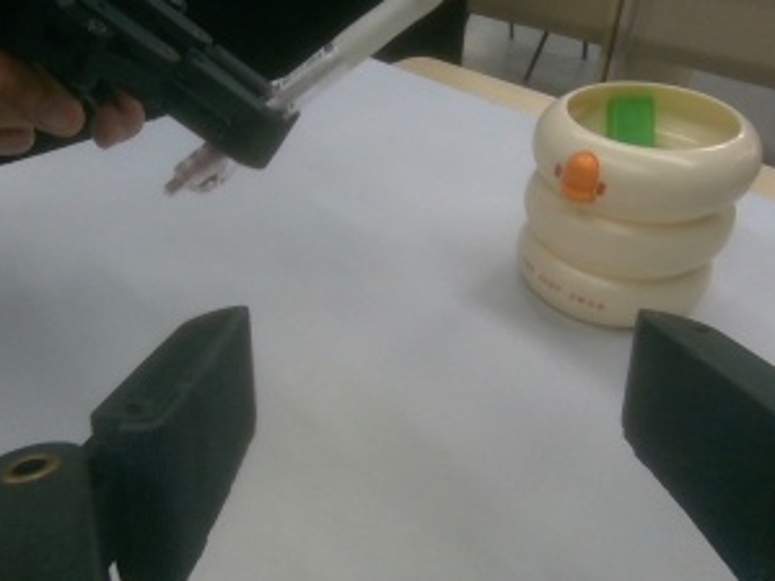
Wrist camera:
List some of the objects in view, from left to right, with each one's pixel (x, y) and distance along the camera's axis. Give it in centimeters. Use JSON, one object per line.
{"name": "cream ribbed cup", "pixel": [613, 232], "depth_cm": 25.7}
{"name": "green block", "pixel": [631, 120], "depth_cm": 29.8}

